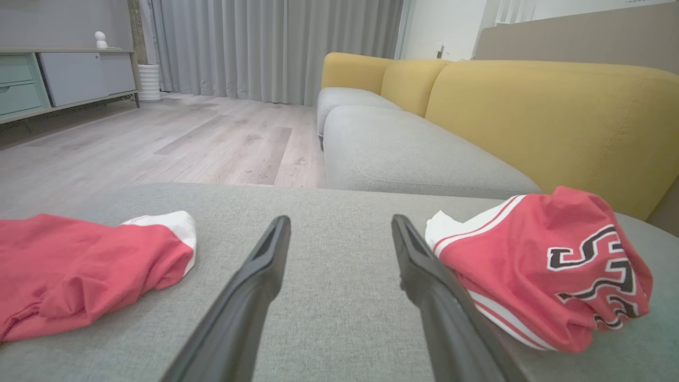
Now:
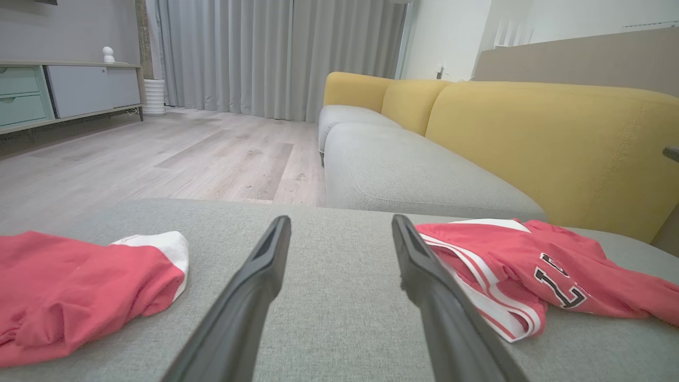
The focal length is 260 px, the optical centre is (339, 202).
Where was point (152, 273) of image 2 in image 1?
[163, 250]
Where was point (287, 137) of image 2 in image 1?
[285, 121]
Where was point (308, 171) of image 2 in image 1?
[308, 155]
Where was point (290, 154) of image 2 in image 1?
[289, 139]
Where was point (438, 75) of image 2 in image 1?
[438, 54]
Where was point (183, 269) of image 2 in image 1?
[192, 246]
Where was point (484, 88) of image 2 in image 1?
[484, 67]
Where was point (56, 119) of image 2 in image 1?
[52, 107]
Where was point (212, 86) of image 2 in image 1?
[208, 70]
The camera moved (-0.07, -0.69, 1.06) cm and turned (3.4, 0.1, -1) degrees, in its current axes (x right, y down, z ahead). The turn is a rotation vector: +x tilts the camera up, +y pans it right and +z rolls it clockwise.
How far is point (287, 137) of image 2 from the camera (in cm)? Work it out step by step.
In image 1: (285, 121)
Lens distortion: small
With the camera's turn undone = (285, 121) rotated by (-3.4, -0.1, 1) degrees = (287, 137)
Disparity in x = 287 - 287 = 0 px, too small to triangulate
Depth by eye ≈ 251.8 cm
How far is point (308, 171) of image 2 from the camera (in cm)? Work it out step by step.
In image 1: (308, 155)
Lens distortion: small
With the camera's turn undone = (308, 155) rotated by (-3.4, -0.1, 1) degrees = (309, 170)
Disparity in x = 309 - 308 = 1 px, too small to triangulate
Depth by eye ≈ 171.8 cm
